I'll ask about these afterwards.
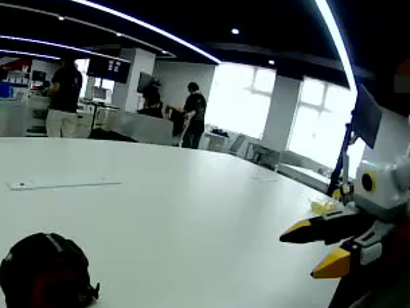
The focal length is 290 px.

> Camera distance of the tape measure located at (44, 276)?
7.4 inches
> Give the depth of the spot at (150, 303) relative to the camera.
11.5 inches
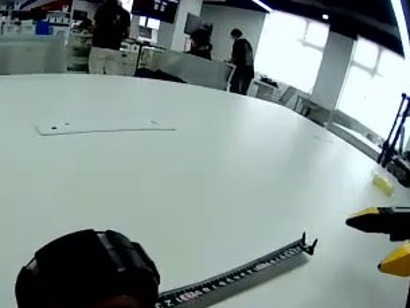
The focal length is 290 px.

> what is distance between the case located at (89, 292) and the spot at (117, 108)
23.9 inches
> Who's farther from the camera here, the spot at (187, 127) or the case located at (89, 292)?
the spot at (187, 127)
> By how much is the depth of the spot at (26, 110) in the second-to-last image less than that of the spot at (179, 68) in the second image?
36.0 inches
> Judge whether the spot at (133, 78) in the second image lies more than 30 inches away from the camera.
yes
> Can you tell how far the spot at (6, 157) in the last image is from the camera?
12.7 inches
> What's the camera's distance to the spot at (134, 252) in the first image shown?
15.6 inches
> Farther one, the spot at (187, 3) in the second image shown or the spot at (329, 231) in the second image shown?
the spot at (187, 3) in the second image shown
